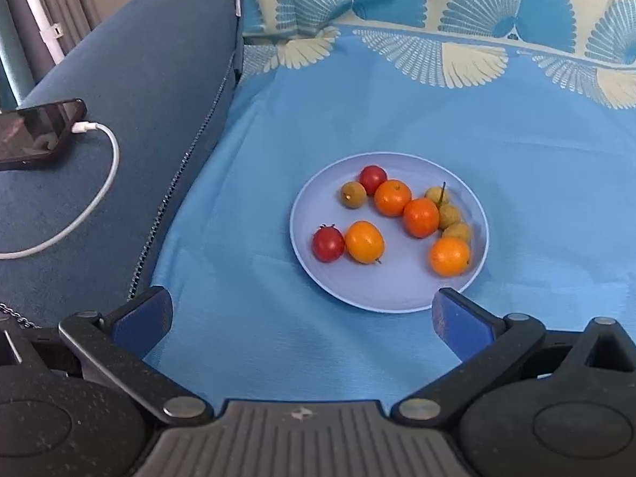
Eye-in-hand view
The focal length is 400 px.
Between the pale lilac plate @ 401,285 and the red tomato @ 326,243, the bigger one in real life is the pale lilac plate.
Moving the blue cloth @ 604,205 over to the red tomato @ 326,243 requires a horizontal shift in the frame to the left.
Left/right direction to push the blue cloth @ 604,205 to the orange @ 449,253: left.
Vertical direction in the photo, the pale lilac plate @ 401,285 to the blue cloth @ 604,205: up.
In the photo, the pale lilac plate @ 401,285 appears, relative to the blue cloth @ 604,205, more to the left.
